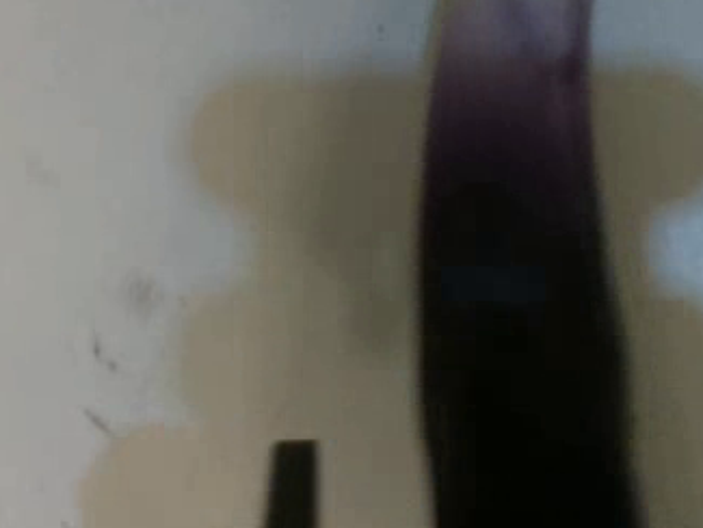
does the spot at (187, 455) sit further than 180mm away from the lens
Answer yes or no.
yes
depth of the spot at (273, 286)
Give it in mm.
about 244mm
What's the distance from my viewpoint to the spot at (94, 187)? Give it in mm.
about 249mm
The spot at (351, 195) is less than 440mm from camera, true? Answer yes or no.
yes
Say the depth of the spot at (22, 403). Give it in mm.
about 252mm
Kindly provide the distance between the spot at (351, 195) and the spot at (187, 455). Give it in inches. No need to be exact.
about 2in
